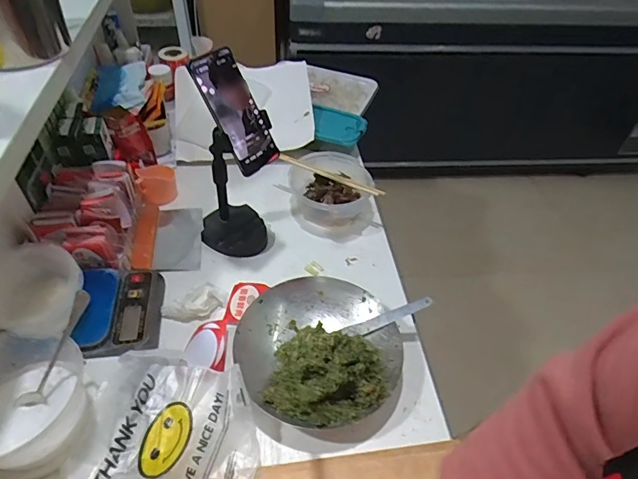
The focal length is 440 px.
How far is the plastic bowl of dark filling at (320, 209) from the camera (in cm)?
80.9
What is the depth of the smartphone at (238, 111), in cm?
59.4
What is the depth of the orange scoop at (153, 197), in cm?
77.0
